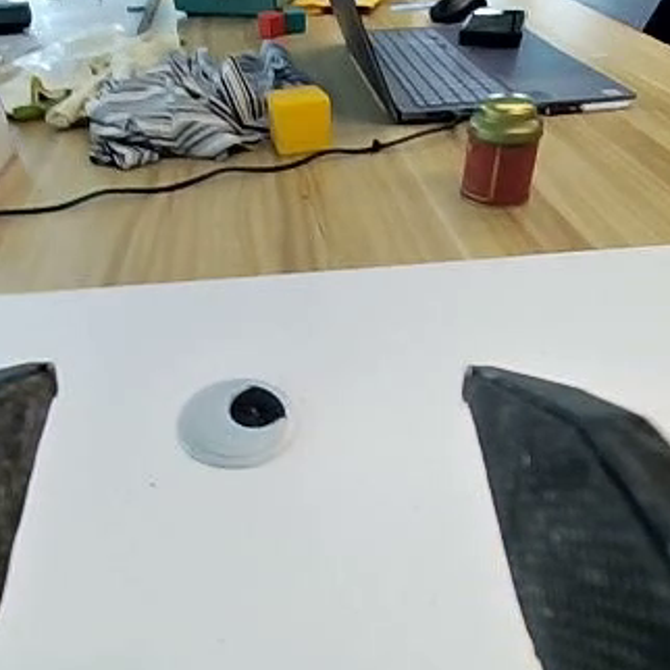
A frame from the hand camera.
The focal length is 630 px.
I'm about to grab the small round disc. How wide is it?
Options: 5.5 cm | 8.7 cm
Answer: 5.5 cm
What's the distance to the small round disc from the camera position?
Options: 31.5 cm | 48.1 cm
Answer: 31.5 cm
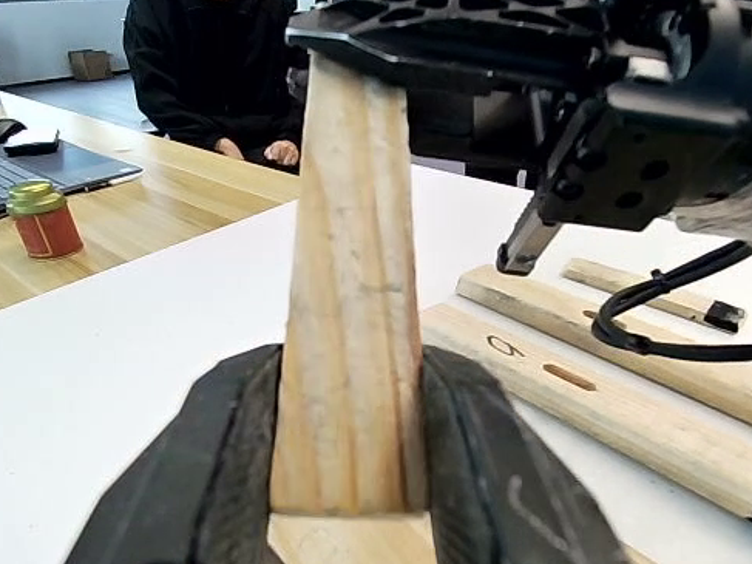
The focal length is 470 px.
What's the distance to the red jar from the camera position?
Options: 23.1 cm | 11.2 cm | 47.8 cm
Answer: 47.8 cm
